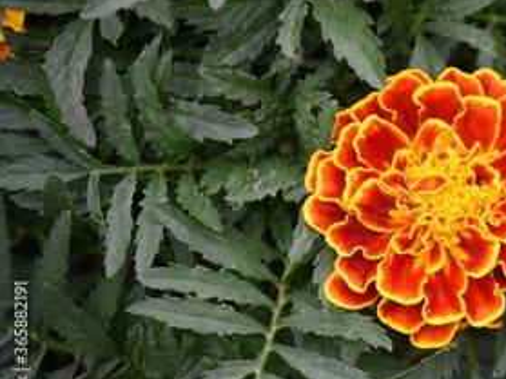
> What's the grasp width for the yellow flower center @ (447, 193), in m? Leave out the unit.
0.018
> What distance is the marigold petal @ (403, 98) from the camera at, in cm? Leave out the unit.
26.3
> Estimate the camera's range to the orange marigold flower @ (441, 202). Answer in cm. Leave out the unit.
25.7
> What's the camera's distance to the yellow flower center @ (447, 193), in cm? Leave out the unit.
25.7
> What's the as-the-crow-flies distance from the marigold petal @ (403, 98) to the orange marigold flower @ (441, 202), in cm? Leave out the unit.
2.1
